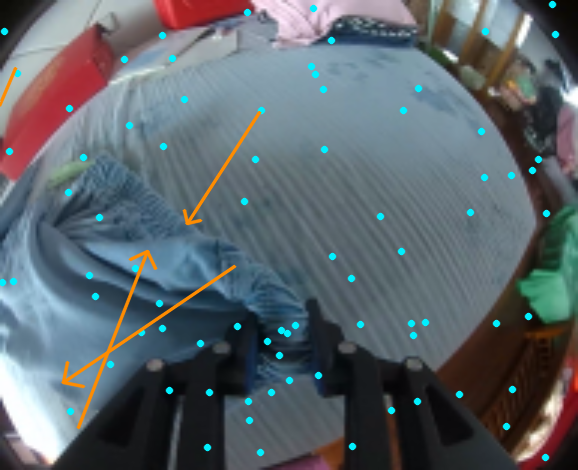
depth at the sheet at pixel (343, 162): 0.169m
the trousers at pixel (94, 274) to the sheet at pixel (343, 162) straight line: 0.218m
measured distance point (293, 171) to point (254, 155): 0.036m
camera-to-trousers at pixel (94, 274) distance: 0.122m
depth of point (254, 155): 0.173m
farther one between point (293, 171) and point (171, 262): point (293, 171)
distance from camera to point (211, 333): 0.125m
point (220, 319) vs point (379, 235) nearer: point (220, 319)
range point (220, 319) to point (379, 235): 0.122m
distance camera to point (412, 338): 0.127m
